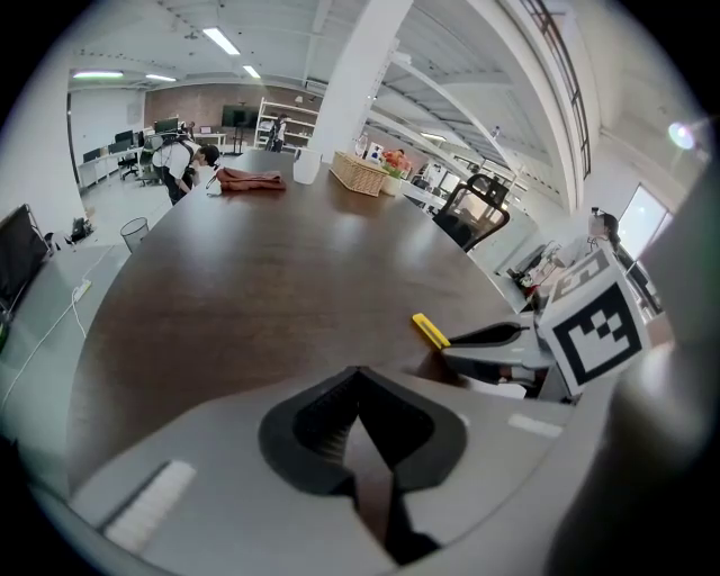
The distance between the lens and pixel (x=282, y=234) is 24.0 centimeters.
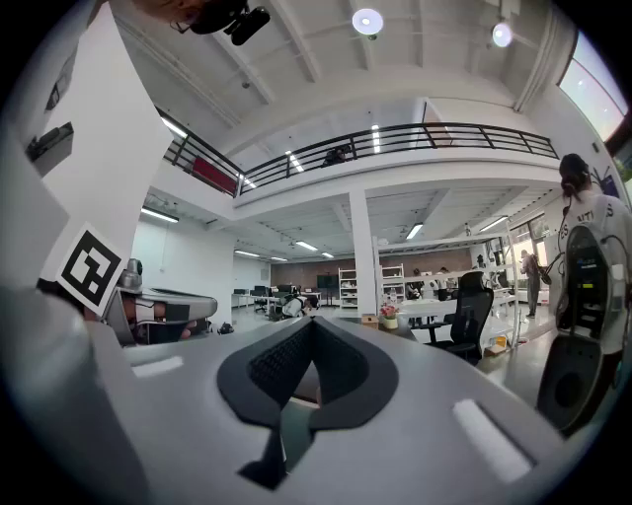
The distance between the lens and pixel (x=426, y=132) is 170.5 centimeters.
